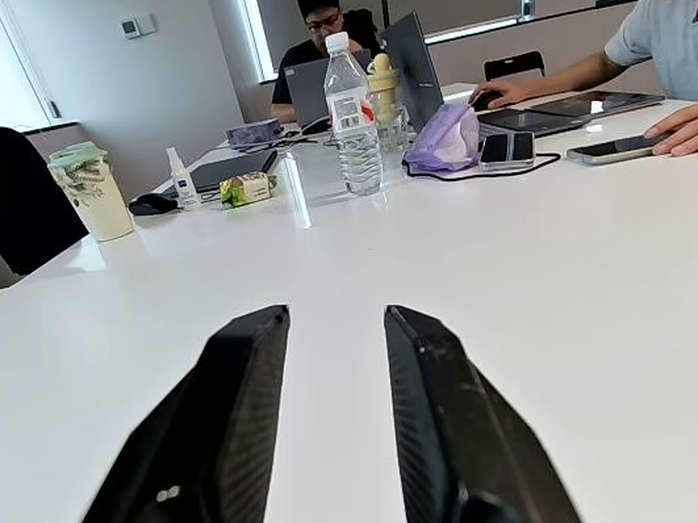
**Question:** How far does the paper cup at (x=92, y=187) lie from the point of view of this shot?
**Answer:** 0.621 m.

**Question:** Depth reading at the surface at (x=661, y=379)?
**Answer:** 0.206 m.

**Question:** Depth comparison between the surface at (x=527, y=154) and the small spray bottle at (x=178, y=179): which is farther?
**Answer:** The small spray bottle at (x=178, y=179).

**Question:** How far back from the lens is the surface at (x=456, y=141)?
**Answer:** 0.627 m.

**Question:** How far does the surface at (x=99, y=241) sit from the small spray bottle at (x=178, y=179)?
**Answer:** 0.177 m.

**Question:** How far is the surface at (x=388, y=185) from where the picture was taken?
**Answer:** 0.621 m.

